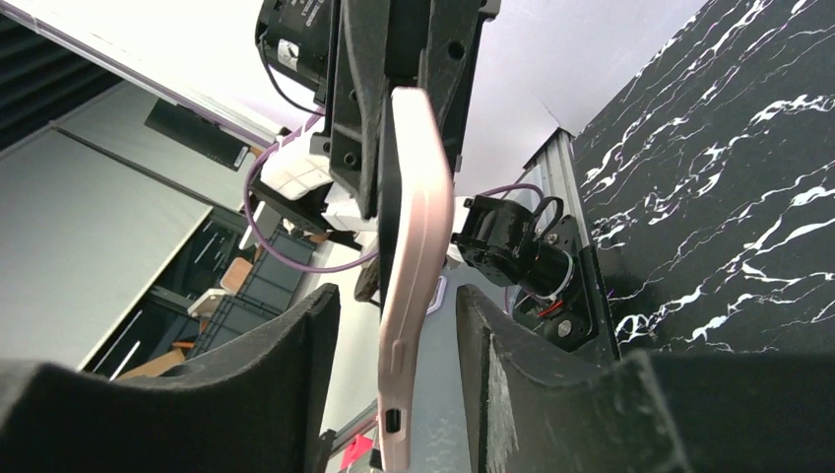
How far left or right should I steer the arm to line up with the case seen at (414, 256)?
right: 0.7 cm
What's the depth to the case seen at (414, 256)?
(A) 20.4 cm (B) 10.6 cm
B
